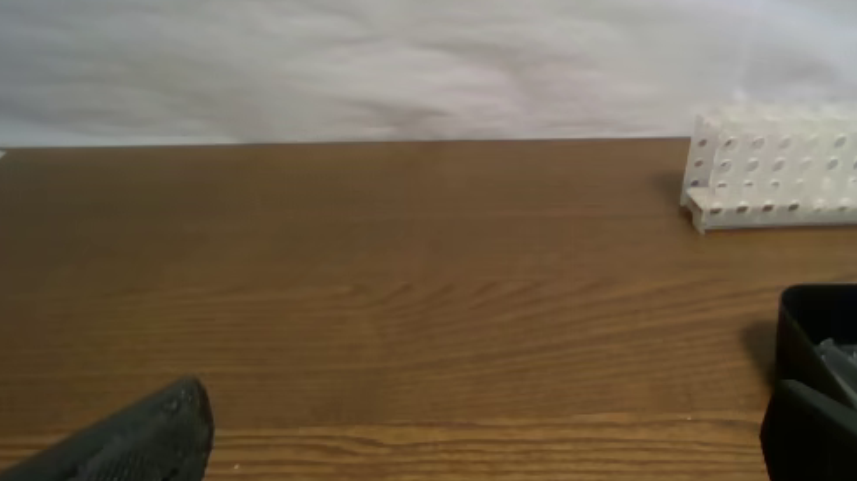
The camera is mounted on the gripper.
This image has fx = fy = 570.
* **end effector advance needed to reach the translucent white rack at column 787, row 167:** 35.1 cm
* **the translucent white rack at column 787, row 167 left-right relation to gripper:** Right
